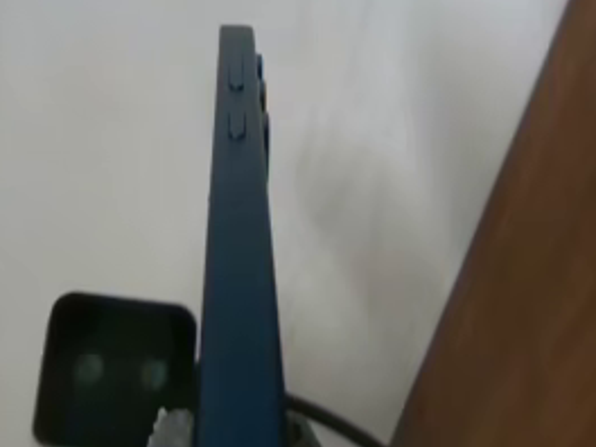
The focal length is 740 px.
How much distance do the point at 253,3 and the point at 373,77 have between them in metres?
0.09

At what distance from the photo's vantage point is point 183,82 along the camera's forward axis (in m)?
0.38

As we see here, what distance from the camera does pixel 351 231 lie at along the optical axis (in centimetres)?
50.9

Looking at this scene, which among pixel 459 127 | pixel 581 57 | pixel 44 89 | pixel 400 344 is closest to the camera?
pixel 44 89

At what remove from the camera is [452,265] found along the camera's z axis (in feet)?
1.88

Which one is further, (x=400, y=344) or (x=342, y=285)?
(x=400, y=344)

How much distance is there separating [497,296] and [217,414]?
1.559 ft

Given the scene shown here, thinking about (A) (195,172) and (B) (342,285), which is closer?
(A) (195,172)

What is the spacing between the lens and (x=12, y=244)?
1.392 feet

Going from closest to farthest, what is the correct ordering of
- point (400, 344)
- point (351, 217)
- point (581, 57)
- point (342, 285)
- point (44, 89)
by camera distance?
point (44, 89) → point (581, 57) → point (351, 217) → point (342, 285) → point (400, 344)

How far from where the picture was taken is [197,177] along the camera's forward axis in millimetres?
431

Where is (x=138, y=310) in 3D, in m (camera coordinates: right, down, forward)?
(-0.048, 0.026, 0.217)

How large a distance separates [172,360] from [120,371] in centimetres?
1.5

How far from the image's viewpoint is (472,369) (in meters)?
0.58

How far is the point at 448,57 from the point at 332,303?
0.701 feet

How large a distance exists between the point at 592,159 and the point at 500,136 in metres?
0.08

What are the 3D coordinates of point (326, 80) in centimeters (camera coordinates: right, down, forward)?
(1.5, -8.1, 41.1)

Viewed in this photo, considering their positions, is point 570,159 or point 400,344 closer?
point 570,159

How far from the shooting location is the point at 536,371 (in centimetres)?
50.0

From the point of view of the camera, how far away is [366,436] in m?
0.70

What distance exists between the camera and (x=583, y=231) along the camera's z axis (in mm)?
438

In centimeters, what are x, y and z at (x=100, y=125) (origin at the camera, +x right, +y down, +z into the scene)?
(-10.6, -5.3, 38.5)

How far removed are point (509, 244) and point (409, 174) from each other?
0.09 metres
